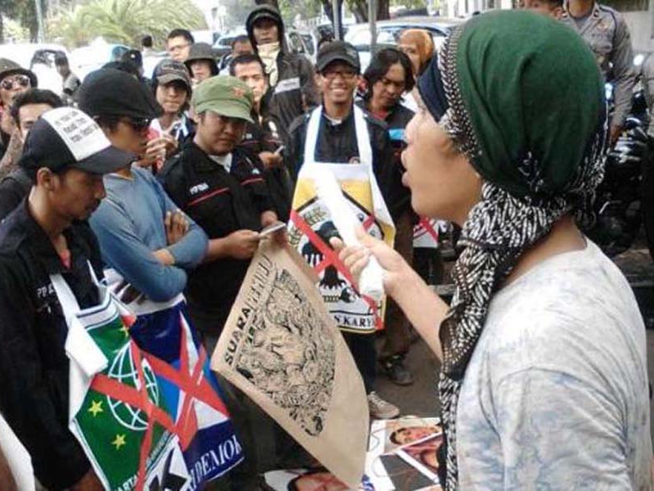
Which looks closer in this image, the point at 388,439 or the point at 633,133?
the point at 388,439

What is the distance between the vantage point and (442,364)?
1.18m

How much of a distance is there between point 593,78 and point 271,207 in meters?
2.51

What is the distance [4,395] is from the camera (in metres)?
2.06

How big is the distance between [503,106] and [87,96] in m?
2.02

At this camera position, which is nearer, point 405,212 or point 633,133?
point 405,212

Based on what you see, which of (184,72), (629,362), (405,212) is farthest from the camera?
(184,72)

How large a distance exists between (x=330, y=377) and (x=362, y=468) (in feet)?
1.14

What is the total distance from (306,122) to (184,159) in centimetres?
85

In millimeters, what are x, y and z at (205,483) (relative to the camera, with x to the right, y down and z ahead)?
(-449, 879, 2874)

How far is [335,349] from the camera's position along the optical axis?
3004 millimetres

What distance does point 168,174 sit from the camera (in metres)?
3.20

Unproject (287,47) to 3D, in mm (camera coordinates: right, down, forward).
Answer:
(-301, -1500, 5904)

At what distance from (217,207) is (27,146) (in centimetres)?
109

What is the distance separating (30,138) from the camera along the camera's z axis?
2213mm

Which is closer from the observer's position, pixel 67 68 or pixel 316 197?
pixel 316 197

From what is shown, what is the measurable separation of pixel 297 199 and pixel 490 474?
254cm

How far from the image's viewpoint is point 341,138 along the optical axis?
3.78 metres

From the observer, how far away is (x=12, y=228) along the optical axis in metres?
2.14

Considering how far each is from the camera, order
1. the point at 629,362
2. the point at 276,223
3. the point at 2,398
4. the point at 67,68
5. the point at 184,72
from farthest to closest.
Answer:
the point at 67,68 → the point at 184,72 → the point at 276,223 → the point at 2,398 → the point at 629,362

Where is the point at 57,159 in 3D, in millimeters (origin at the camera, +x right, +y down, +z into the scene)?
(-752, -238, 2165)

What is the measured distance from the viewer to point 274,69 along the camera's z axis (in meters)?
5.42

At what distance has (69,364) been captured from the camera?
2.19 m
